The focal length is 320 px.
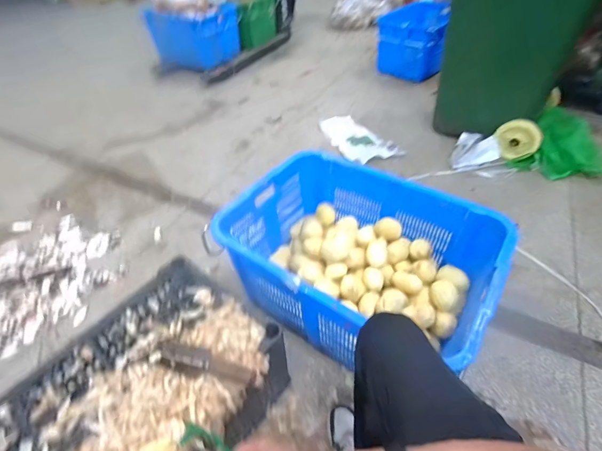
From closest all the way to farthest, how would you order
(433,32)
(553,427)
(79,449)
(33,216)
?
(79,449) < (553,427) < (33,216) < (433,32)

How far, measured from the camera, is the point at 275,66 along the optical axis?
2.407 m

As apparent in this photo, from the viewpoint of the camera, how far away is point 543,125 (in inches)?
59.89

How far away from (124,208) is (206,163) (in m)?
0.462

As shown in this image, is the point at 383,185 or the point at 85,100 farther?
the point at 85,100

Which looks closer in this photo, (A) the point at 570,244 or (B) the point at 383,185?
(B) the point at 383,185

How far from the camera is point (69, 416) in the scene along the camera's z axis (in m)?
0.590

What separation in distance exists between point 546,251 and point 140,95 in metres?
2.445

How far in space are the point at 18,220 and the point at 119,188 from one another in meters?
0.414

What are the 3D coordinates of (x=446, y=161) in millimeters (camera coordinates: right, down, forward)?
(712, -311, 1561)

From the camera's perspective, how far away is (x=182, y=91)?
7.294 ft

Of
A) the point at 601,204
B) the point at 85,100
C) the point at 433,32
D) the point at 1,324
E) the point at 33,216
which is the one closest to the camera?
the point at 1,324

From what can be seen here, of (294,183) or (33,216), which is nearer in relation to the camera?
(294,183)

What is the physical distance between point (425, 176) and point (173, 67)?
1961mm

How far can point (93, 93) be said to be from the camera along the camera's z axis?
7.403 feet

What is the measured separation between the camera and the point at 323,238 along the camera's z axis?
3.360 feet

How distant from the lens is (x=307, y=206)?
1161 mm

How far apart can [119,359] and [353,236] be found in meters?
0.665

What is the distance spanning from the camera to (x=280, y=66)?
240.6 cm

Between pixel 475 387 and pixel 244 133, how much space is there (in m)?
1.593

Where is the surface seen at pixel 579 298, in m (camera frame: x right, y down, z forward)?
(0.819, 0.216, 0.942)

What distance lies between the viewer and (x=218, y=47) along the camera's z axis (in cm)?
224.3

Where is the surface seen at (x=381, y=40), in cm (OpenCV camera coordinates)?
(54.6, -125.7, 217.5)
